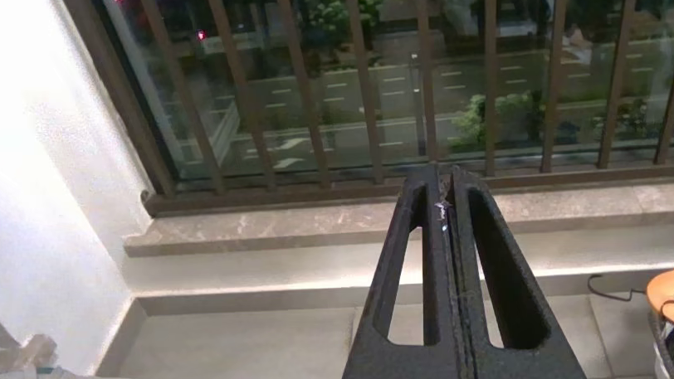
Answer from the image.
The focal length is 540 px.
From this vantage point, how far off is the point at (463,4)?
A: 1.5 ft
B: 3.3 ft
B
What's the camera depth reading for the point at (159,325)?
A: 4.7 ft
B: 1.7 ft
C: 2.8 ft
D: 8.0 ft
A
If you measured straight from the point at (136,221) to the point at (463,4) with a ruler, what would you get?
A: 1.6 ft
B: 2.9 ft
B
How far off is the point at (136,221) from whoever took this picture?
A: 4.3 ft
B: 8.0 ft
A
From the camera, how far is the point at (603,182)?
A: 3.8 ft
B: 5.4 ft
A
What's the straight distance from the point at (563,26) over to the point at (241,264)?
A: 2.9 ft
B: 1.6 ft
A
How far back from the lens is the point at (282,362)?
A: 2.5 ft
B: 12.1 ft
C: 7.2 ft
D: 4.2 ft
D
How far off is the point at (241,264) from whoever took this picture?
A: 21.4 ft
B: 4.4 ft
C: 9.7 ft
B
